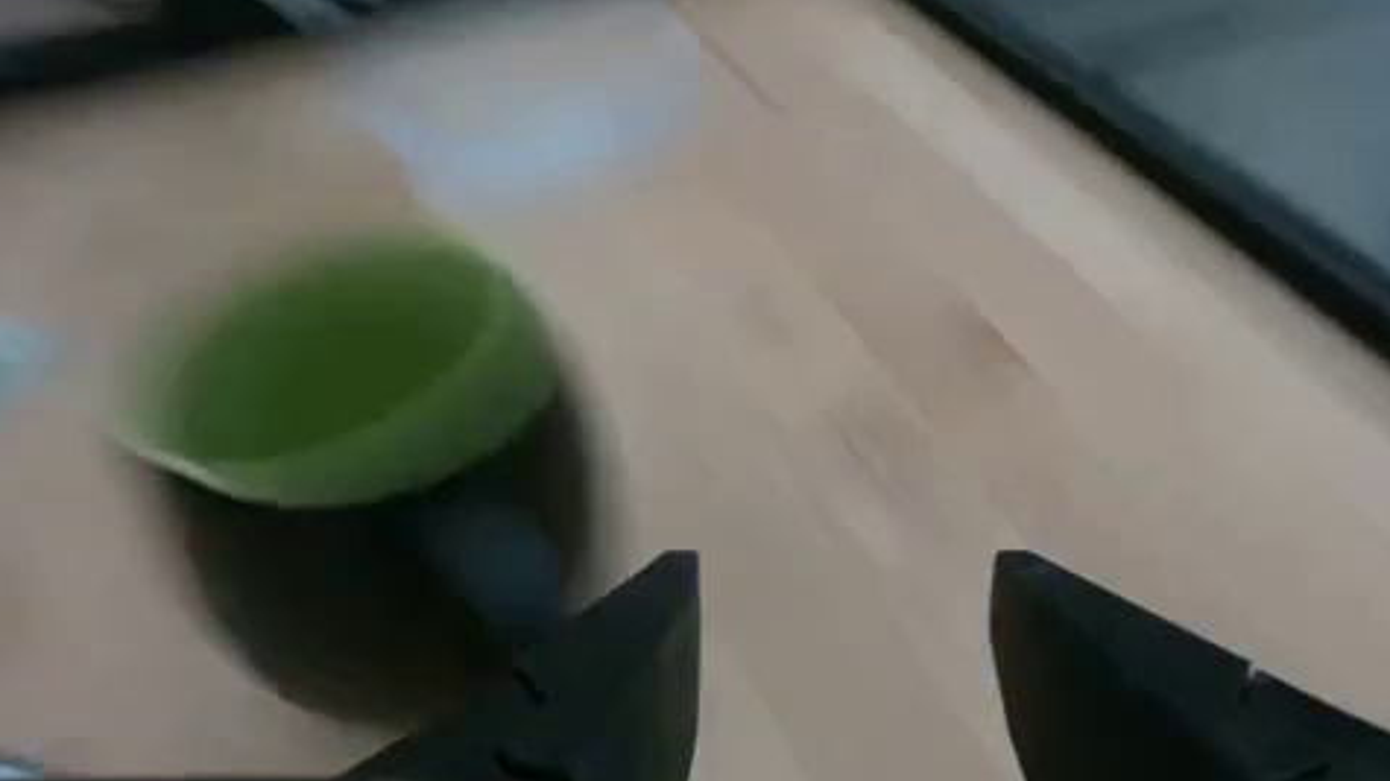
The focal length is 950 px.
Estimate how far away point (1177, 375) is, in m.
0.333
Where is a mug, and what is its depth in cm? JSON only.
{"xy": [417, 364], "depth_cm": 24.0}
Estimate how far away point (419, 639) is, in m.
0.199
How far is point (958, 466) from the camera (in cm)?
30.7
